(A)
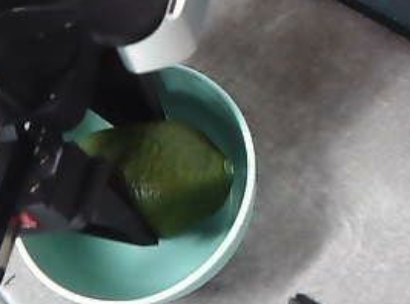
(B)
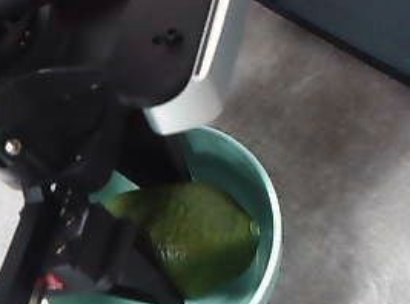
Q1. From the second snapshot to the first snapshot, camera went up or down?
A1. down

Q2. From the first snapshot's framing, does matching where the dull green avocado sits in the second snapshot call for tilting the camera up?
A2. yes

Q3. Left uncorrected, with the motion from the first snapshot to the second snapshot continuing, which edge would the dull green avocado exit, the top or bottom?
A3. bottom

